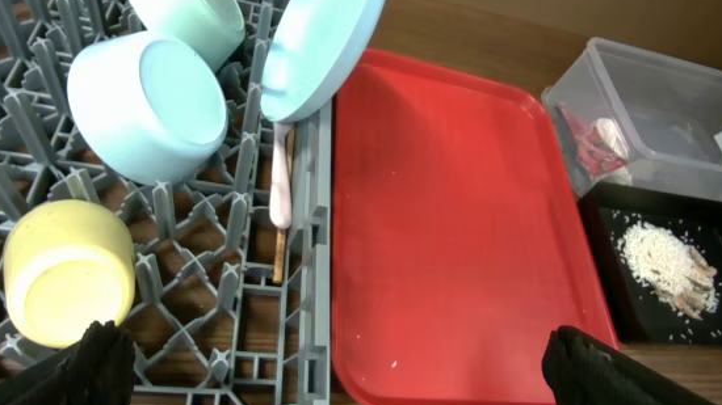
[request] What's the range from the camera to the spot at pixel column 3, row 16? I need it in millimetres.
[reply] about 329 millimetres
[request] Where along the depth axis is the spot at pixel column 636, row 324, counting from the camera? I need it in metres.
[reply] about 0.433 metres
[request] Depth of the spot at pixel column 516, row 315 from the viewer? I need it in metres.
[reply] about 0.429 metres
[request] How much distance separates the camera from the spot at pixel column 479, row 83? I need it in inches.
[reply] about 22.6 inches
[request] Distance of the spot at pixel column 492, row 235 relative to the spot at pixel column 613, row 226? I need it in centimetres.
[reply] about 18.6 centimetres
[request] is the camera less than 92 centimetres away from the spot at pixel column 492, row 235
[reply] yes
